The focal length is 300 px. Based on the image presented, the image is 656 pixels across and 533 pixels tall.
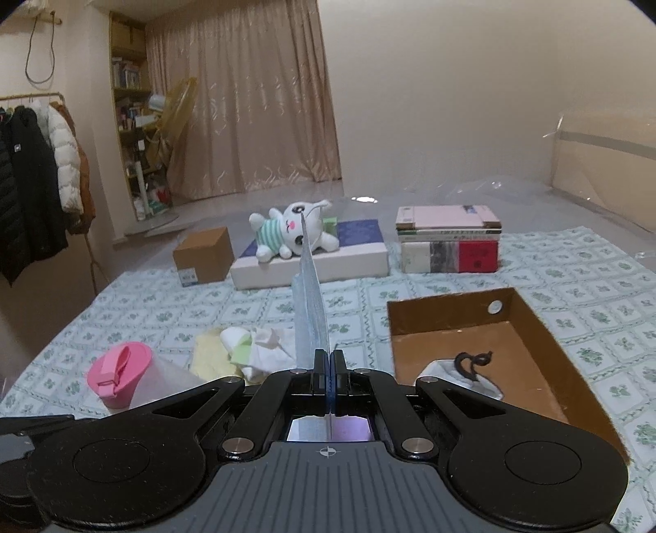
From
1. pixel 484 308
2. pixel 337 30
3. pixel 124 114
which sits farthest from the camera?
pixel 124 114

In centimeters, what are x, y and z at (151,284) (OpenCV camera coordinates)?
(-51.2, 0.3, 79.2)

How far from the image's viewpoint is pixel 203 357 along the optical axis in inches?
18.82

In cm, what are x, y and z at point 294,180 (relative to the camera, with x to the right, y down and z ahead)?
(-23.6, -76.4, 216.7)

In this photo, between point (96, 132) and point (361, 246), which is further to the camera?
point (96, 132)

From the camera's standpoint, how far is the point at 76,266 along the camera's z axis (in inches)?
51.54

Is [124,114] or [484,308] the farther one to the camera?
[124,114]

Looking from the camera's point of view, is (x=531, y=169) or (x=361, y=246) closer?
(x=361, y=246)

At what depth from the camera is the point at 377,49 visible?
3.684ft

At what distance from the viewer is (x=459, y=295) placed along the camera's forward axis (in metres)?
0.43

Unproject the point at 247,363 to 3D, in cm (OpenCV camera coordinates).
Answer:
(-10.7, 10.6, 39.1)

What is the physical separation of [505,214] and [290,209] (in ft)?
2.58

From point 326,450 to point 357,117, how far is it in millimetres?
1488

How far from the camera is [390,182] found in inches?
55.91

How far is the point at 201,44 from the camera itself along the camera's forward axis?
5.419 ft

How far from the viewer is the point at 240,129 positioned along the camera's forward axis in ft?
6.50

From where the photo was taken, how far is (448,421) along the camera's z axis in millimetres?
63

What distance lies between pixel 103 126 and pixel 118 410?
198.7 cm

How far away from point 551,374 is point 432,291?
29.3 cm

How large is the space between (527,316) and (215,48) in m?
2.50

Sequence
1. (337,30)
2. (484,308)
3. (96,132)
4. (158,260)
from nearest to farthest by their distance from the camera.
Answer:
(484,308)
(158,260)
(337,30)
(96,132)

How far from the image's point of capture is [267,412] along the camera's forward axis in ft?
0.23

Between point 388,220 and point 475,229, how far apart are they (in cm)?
44.7
